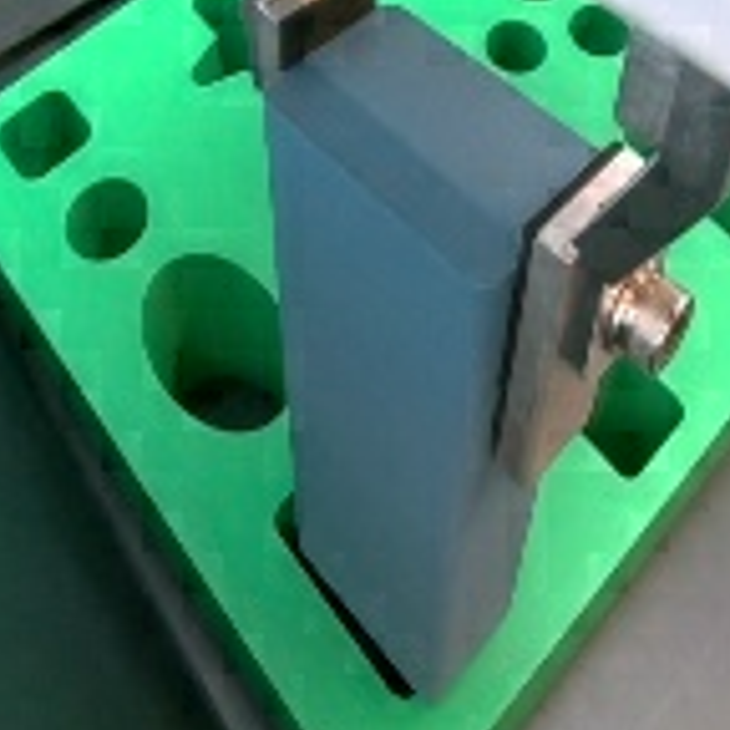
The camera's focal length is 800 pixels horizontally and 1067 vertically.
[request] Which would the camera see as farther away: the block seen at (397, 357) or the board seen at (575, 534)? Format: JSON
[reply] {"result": "board"}
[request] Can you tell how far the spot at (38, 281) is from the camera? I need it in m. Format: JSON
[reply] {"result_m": 0.246}
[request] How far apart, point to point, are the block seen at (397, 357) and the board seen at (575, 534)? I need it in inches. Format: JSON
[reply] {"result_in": 3.6}
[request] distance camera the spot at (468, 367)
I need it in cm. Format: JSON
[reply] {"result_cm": 12.5}
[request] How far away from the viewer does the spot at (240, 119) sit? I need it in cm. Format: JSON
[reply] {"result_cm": 27.7}
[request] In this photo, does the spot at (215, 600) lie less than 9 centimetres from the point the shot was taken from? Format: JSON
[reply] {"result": false}
